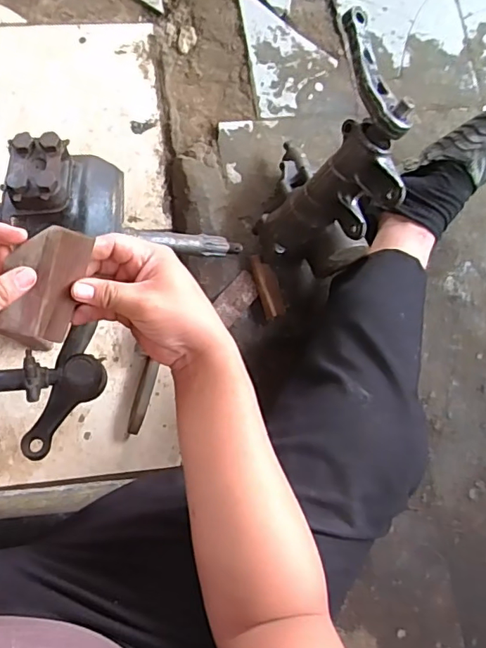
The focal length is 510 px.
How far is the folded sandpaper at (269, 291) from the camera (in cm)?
85.7
